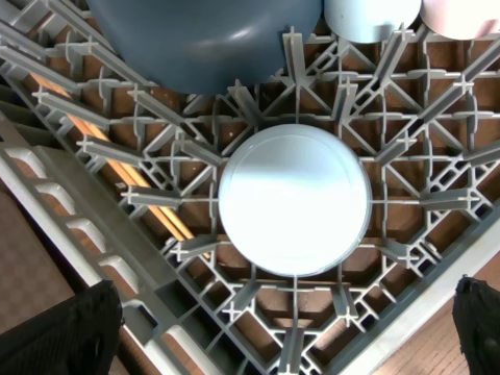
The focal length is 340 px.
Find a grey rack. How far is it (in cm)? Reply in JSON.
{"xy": [18, 131], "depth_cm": 28.8}
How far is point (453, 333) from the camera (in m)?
0.088
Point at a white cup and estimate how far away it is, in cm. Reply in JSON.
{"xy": [363, 20], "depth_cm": 24.8}
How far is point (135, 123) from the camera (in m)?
0.312
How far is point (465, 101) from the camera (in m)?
0.292
